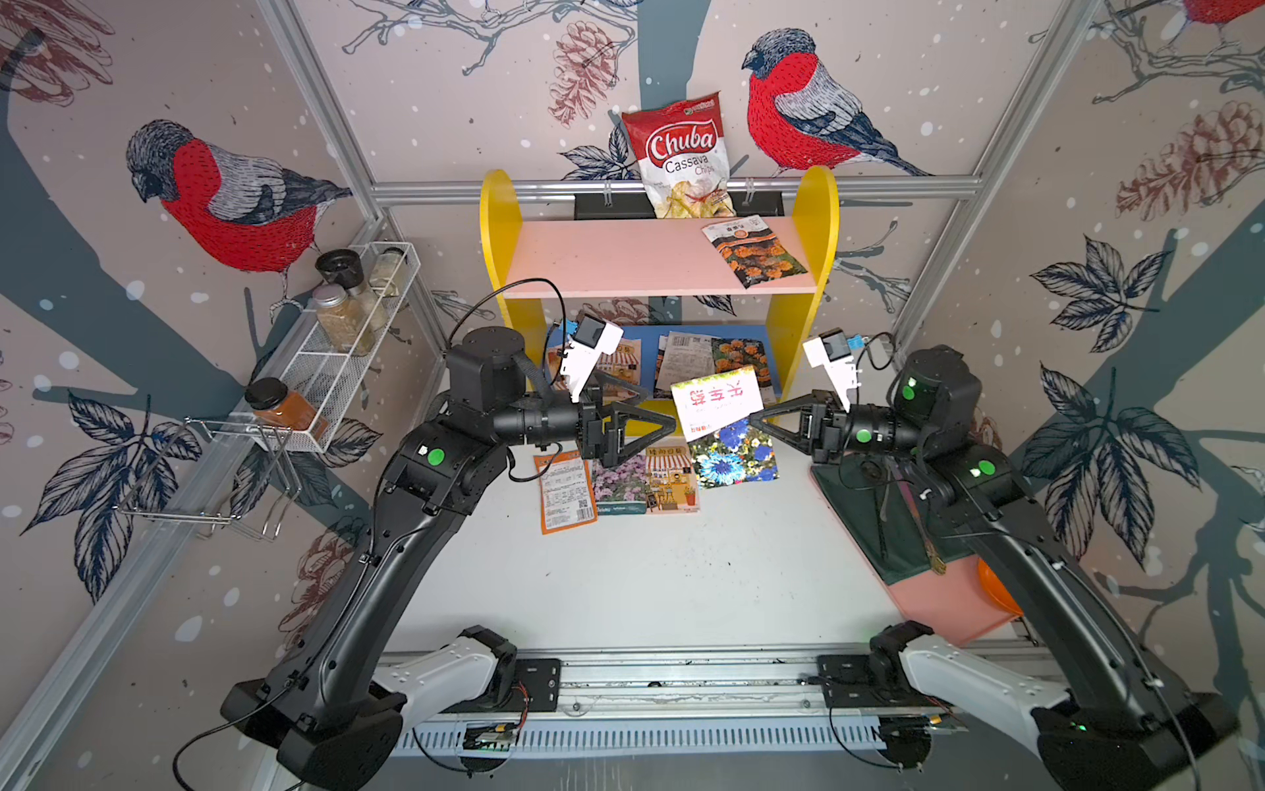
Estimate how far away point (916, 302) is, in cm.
116.2
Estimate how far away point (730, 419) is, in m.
0.593
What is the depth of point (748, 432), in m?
0.594
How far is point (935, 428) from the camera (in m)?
0.486
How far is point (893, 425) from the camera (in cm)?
53.5
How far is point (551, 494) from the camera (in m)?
0.961
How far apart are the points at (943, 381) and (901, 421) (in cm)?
7.7
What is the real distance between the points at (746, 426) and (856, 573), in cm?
47.4
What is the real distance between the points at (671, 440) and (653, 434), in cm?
2.1
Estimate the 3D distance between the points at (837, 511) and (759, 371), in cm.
31.0
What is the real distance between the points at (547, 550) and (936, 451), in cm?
68.5
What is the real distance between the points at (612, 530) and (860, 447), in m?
0.532
